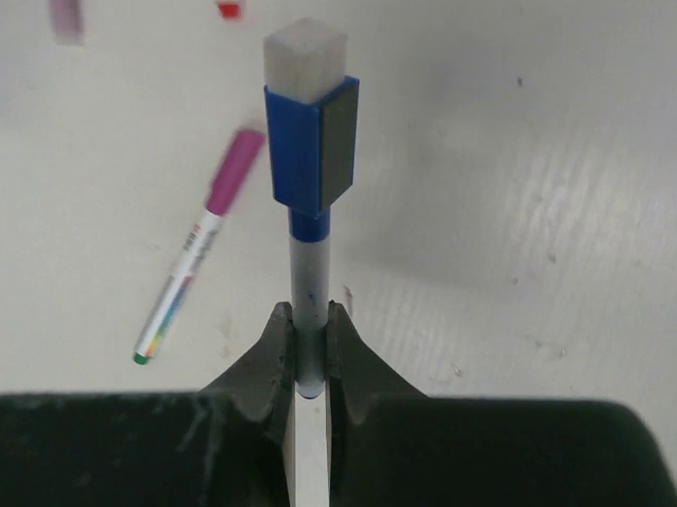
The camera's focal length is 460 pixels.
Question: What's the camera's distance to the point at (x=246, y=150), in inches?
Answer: The range from the camera to the point at (x=246, y=150) is 7.7 in.

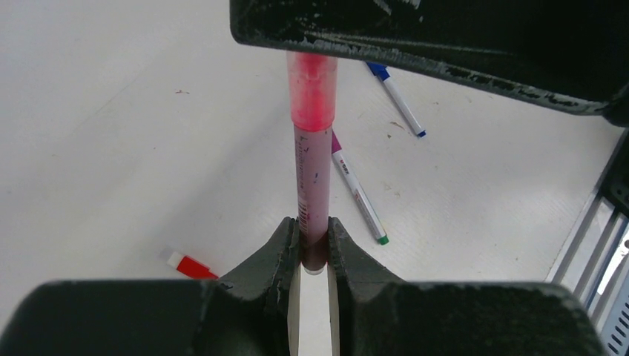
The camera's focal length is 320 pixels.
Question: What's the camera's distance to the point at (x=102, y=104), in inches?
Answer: The range from the camera to the point at (x=102, y=104) is 10.7 in.

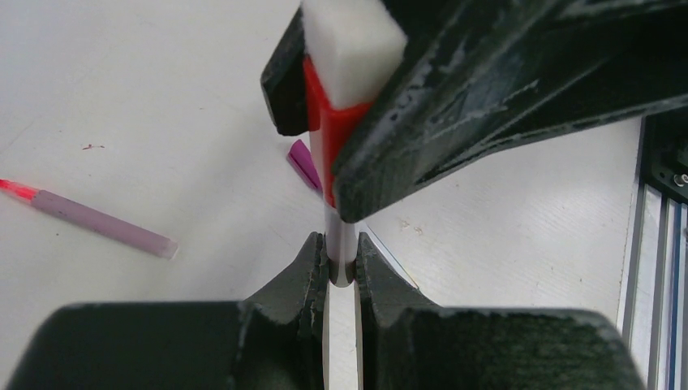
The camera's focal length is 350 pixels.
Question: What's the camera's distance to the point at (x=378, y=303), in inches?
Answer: The range from the camera to the point at (x=378, y=303) is 3.0 in.

